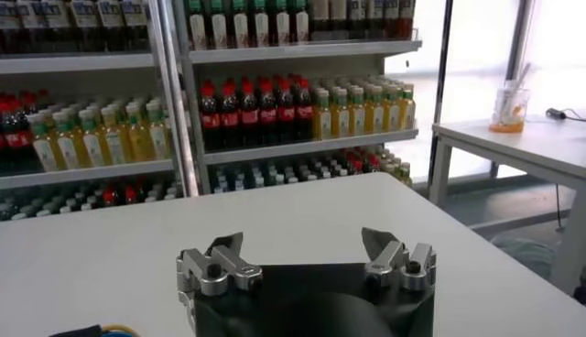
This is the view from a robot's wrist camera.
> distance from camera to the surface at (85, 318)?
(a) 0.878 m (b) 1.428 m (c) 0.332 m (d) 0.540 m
c
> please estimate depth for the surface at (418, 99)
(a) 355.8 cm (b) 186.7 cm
b
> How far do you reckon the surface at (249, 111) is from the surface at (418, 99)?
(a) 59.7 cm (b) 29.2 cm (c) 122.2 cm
c
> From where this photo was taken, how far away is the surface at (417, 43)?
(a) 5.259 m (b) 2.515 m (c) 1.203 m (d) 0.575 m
c
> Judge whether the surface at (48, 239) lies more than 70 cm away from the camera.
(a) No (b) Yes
a
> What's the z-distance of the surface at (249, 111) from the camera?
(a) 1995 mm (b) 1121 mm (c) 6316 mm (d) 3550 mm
b
